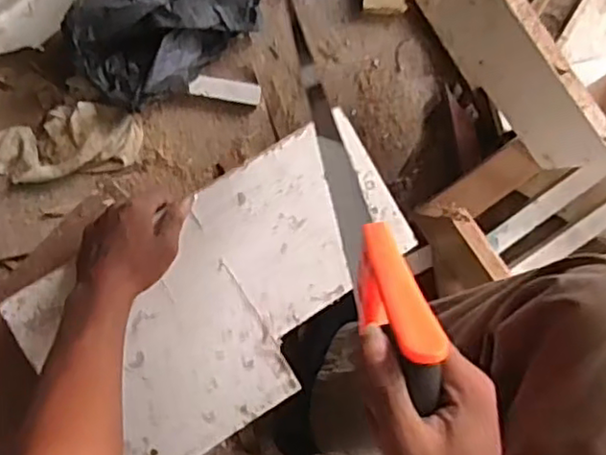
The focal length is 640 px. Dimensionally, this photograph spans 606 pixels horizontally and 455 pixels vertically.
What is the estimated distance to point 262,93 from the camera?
90.4 cm

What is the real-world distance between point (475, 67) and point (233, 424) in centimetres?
54.4

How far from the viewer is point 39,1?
0.888 metres

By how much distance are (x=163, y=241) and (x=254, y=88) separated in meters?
0.398

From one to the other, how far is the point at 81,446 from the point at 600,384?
12.29 inches

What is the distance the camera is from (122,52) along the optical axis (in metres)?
0.837

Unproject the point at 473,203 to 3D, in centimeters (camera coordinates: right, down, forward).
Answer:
(22.0, -3.7, 91.6)

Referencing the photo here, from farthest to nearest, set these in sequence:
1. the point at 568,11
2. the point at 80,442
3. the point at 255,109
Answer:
the point at 568,11, the point at 255,109, the point at 80,442

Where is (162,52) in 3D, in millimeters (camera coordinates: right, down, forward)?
(-189, -235, 822)

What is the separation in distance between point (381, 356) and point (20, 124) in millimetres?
705

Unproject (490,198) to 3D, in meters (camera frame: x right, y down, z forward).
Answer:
(0.241, -0.044, 0.913)

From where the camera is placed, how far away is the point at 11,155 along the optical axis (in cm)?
85.9

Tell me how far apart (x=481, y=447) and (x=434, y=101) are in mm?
634

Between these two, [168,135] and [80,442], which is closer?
[80,442]

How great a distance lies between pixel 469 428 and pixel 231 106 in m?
0.626

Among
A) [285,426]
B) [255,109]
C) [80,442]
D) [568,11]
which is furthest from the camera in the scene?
[568,11]

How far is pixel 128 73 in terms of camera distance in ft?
2.805

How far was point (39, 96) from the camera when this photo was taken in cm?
87.0

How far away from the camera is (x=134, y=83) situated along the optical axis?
2.827ft

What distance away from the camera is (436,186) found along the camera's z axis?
93.9cm

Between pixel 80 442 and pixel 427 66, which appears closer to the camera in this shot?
pixel 80 442

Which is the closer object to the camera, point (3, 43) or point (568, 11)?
point (3, 43)

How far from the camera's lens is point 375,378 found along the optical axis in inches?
14.47
